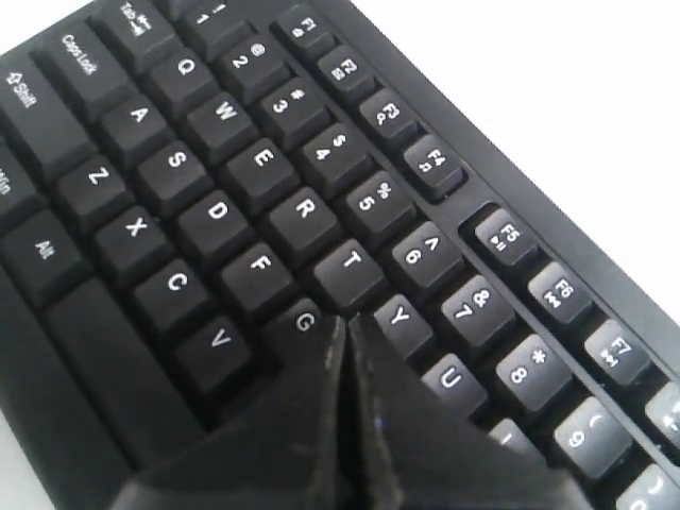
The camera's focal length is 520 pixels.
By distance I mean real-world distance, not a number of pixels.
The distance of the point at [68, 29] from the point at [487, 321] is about 14.7 cm.
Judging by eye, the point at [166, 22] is 15.8 cm from the camera.
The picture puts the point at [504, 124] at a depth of 17.6 cm.
